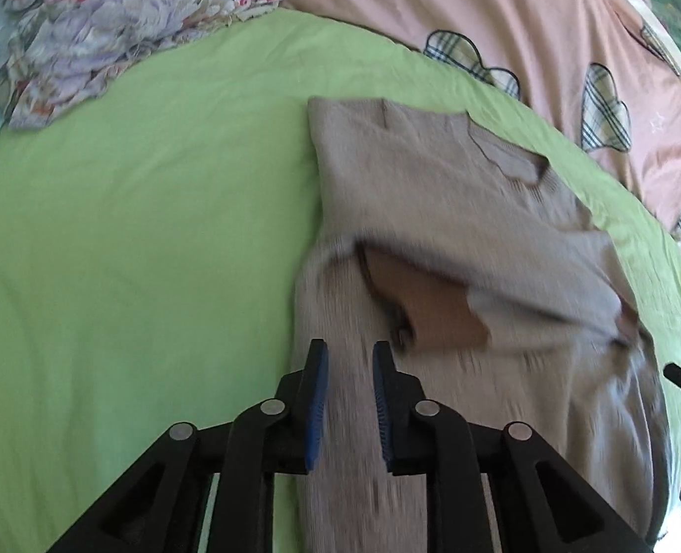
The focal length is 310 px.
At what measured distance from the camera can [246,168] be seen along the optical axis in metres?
0.20

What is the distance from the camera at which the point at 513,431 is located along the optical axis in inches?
2.53

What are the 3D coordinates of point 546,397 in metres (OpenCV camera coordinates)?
(0.143, 0.086, 0.166)

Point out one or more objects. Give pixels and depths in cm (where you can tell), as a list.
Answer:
- floral cloth (123, 2)
- sweater (455, 215): 21.4 cm

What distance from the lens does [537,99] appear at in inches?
15.93

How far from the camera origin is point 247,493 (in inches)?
1.92

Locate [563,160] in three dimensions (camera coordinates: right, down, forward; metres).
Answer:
(0.399, -0.207, 0.411)

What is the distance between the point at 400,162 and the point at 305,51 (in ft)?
0.70

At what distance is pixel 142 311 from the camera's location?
128 millimetres

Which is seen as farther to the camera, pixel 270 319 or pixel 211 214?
pixel 211 214

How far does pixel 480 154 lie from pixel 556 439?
0.29 m

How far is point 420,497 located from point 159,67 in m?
0.42

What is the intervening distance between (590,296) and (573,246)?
9.3 centimetres

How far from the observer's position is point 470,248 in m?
0.19

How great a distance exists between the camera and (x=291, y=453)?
66 millimetres

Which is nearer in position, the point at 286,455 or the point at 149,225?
the point at 286,455

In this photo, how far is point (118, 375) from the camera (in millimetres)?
109

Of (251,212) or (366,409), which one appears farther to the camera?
(251,212)
